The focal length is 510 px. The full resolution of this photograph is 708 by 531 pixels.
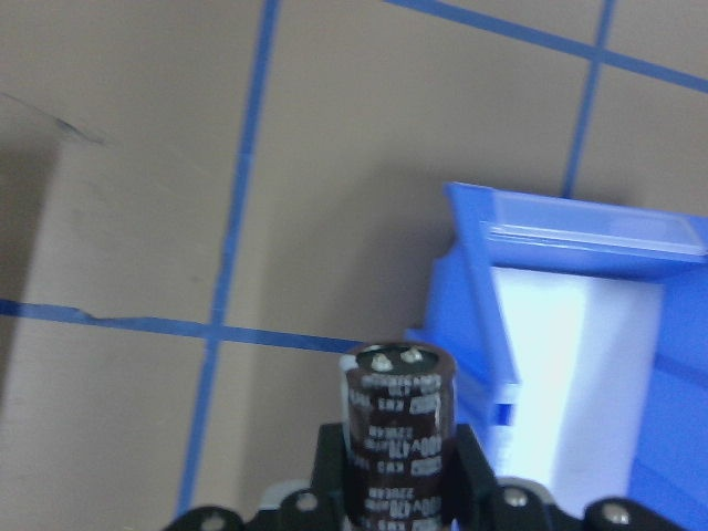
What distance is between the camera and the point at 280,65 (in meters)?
0.326

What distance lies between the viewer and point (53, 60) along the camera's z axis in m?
0.299

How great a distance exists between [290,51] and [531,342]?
0.266 meters

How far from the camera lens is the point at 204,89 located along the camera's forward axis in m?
0.318

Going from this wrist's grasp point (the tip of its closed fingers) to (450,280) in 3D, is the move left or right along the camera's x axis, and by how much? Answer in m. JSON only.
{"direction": "right", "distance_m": 0.051}

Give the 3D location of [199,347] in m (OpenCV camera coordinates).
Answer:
(-0.107, 0.057, 0.338)

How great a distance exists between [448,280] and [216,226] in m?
0.160

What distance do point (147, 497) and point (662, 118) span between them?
0.463 m

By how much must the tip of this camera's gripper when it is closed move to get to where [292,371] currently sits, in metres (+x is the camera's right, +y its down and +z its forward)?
(-0.058, 0.015, 0.194)

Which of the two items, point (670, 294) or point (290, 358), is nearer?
point (290, 358)

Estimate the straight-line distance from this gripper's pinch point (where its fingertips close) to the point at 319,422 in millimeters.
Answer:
214

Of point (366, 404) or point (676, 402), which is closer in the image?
point (366, 404)

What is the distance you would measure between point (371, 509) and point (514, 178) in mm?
299

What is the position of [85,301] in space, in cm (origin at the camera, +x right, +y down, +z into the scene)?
(-17.2, 2.5, 31.9)

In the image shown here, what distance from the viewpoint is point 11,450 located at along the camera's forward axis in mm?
321

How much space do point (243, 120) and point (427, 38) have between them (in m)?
0.135

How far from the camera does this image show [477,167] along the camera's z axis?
0.363m

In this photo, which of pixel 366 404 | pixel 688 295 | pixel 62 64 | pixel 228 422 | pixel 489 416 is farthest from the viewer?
pixel 688 295

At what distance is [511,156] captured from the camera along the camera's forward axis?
368mm

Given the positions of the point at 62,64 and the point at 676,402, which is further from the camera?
the point at 676,402

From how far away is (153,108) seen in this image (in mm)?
314

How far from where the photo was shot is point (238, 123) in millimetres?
325

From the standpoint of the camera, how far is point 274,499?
0.365 ft

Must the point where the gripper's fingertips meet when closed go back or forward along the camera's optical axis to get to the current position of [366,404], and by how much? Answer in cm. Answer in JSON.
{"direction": "back", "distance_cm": 4.1}

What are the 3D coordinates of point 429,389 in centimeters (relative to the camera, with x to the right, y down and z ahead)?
(1.6, 3.0, 11.8)

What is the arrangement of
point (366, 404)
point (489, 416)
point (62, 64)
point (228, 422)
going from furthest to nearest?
point (228, 422)
point (62, 64)
point (489, 416)
point (366, 404)

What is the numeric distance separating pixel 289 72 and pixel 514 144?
0.166 meters
